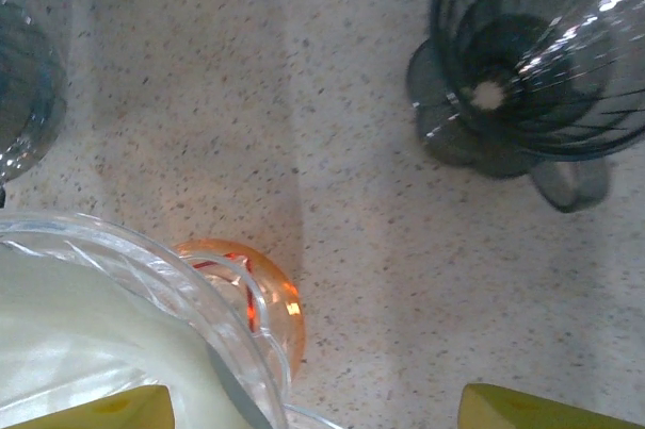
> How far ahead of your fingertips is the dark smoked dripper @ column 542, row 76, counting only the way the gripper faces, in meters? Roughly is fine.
0.16 meters
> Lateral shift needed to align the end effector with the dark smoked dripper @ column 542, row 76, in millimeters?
right by 117 millimeters
